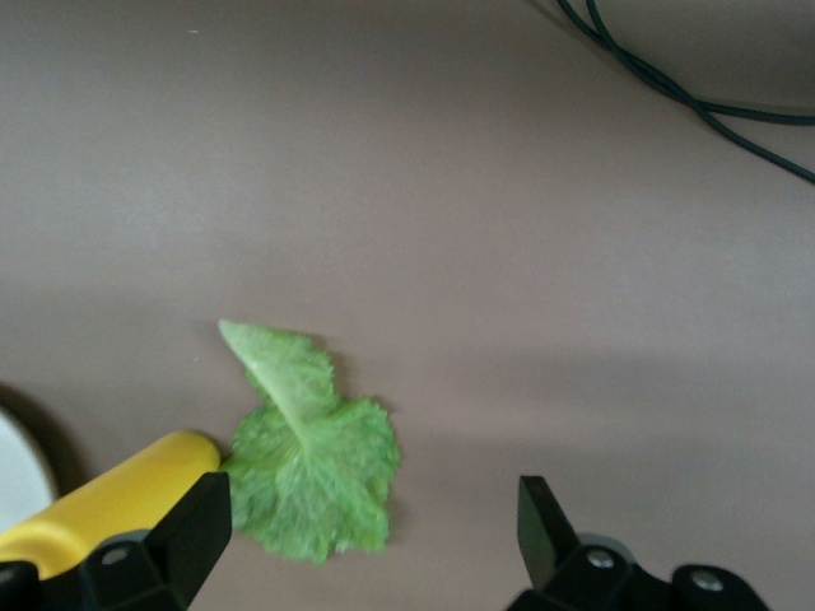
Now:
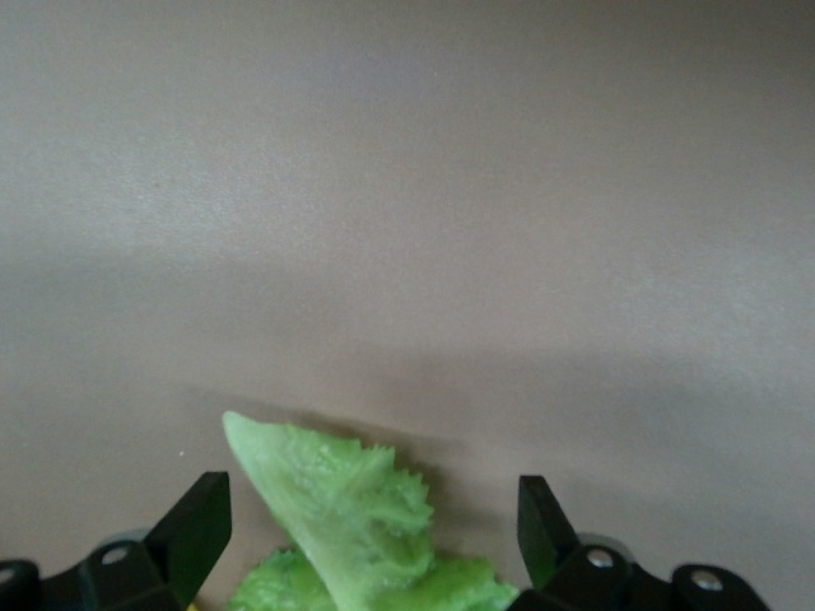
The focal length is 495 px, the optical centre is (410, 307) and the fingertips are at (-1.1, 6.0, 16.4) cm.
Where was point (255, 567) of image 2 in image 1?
[244, 417]
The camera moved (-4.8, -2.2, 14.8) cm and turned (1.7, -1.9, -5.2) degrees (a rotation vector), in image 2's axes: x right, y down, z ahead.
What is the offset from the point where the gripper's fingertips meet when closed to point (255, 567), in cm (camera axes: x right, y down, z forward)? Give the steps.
Same point in image 1: (244, 417)
Lens distortion: small
Without the rotation = (244, 417) rotated by (-1.7, 1.9, 5.2) degrees = (251, 416)
Disparity in y = 416 - 567 = -151 px
Pixels from centre = 416 - 307 = 109 px
Depth = (focal length · move down - pixels from centre · move ahead) / disparity = (495 · (-2.2) - 109 · 14.8) / (-151) = (-1089 - 1613.2) / (-151) = -2702.2 / (-151) = 17.9 cm
Right of the camera = (x - centre x) · depth / focal length = (255 - 410) · 17.9 / 495 = -5.6 cm
Down from the camera = (y - centre y) · depth / focal length = (567 - 307) · 17.9 / 495 = 9.4 cm
Offset = (right, down, depth) - fingertips = (-5.6, 9.4, 17.9) - (-1.1, 6.0, 16.4) = (-4.5, 3.4, 1.5) cm
Between the fingers? no
